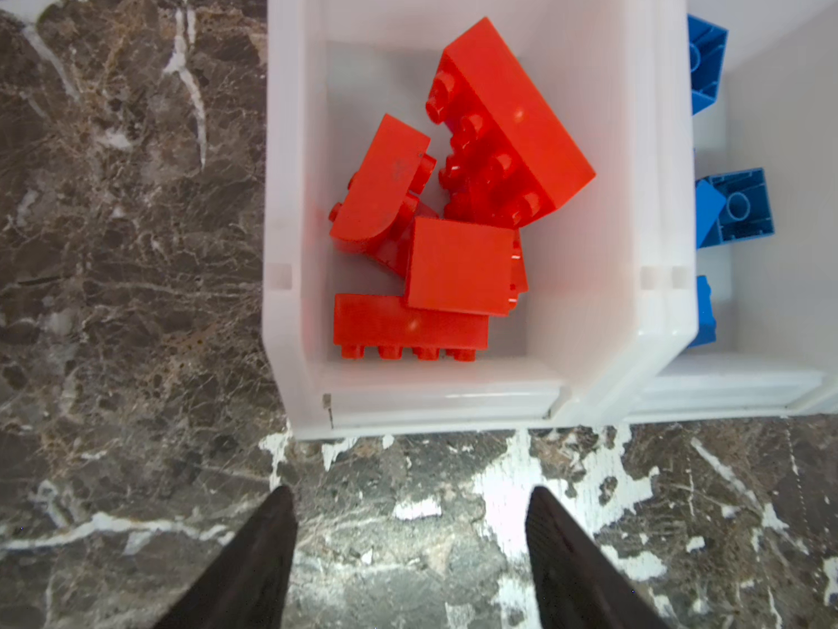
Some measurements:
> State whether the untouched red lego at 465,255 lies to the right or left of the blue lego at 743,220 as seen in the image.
left
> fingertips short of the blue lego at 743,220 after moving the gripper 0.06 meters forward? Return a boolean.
True
